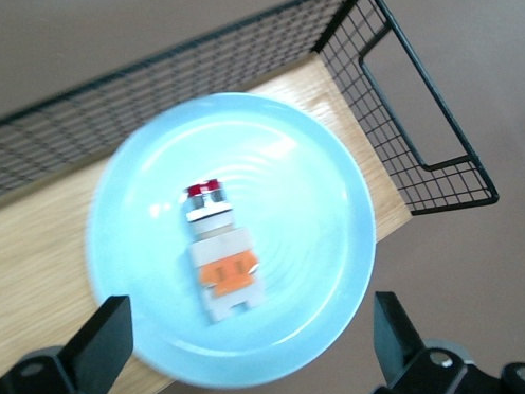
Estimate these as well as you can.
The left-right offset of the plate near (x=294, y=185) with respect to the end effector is 2.1 centimetres to the right.
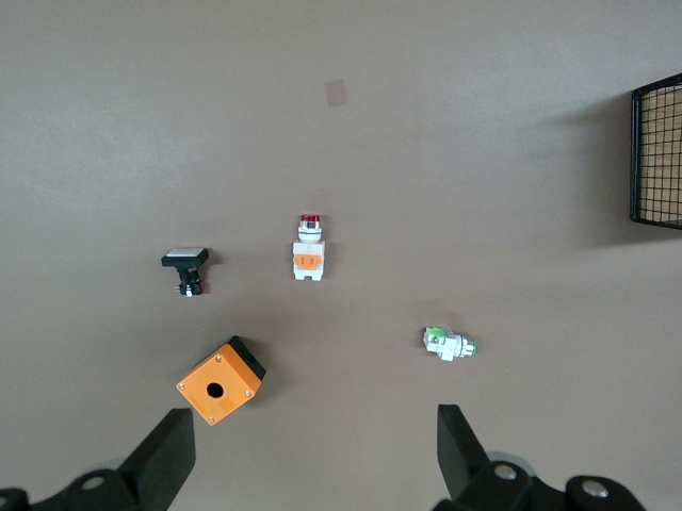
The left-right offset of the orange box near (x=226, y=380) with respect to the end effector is 13.9 centimetres to the left.
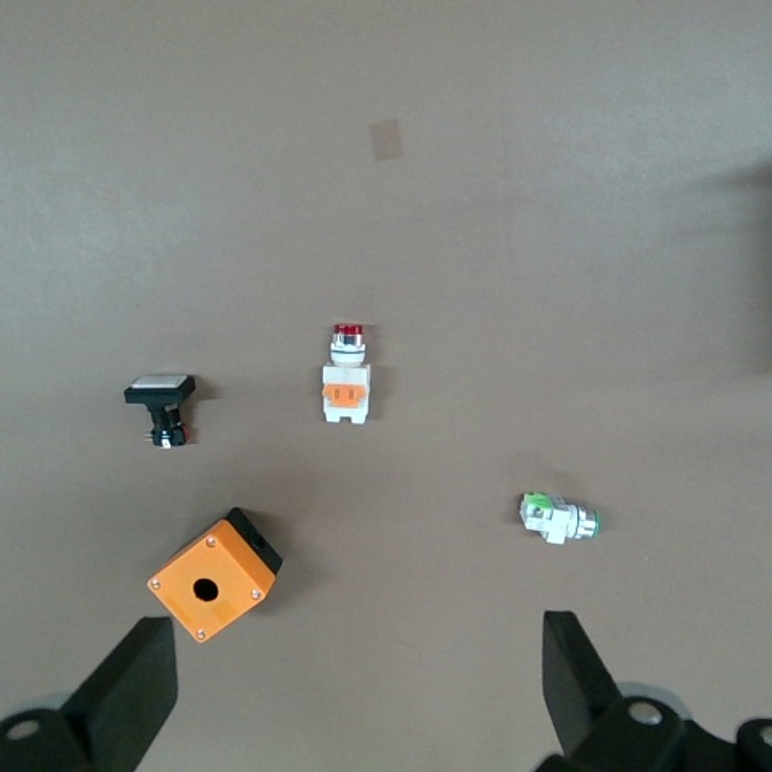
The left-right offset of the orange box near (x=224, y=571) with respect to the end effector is 13.9 centimetres to the left.
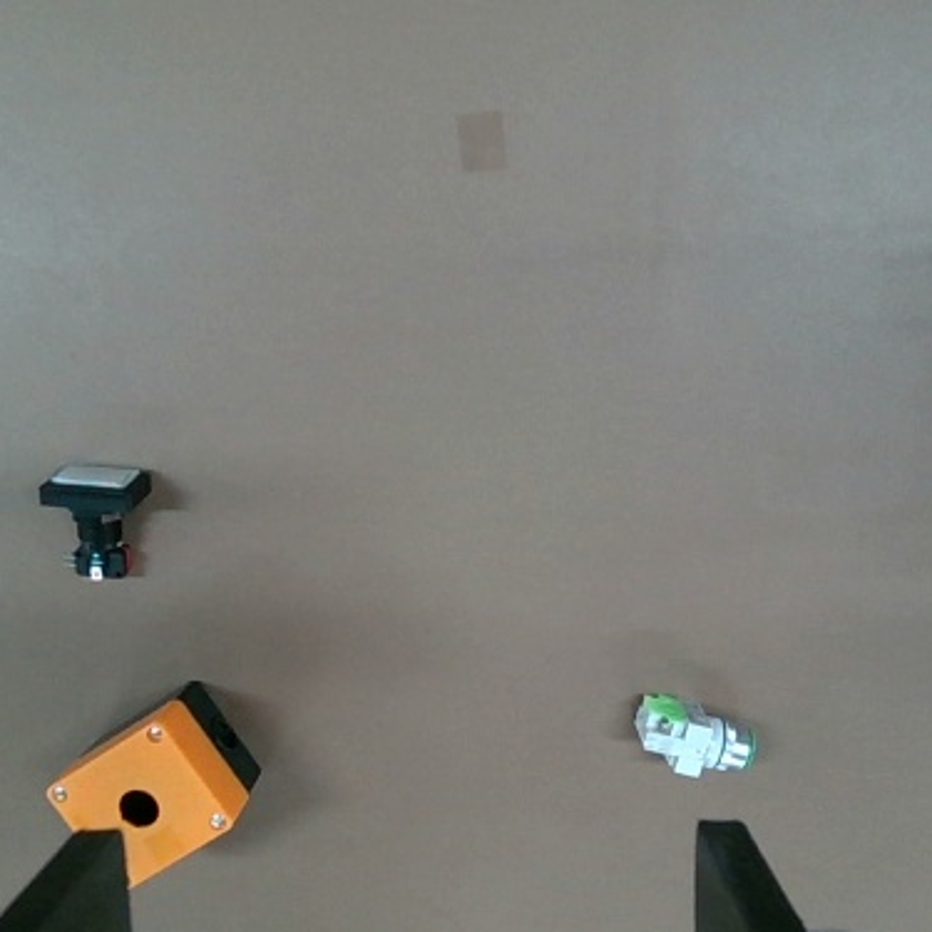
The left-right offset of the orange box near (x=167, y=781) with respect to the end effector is 15.5 centimetres to the left.
